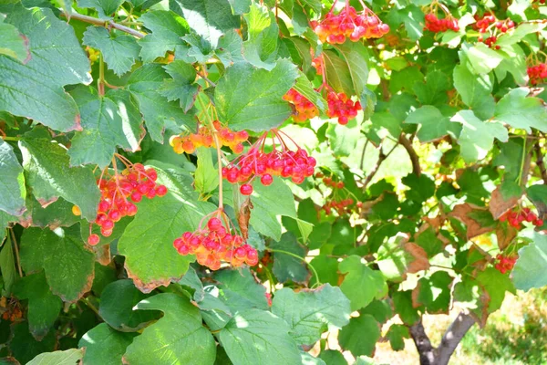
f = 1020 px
Say the depth of the spot at pixel (42, 264). Tell me briefly.

846 mm or so.

Quick one: the spot at pixel (56, 68) nearer the lens than the spot at pixel (43, 253)?

Yep

From the camera's point of view, is the green leaf at (161, 233) or the spot at pixel (99, 144) farther away? Answer in a sentence.

The green leaf at (161, 233) is farther.

Camera distance of the drooping berry bunch at (269, 163)? Tell me briefly.

About 696 mm.

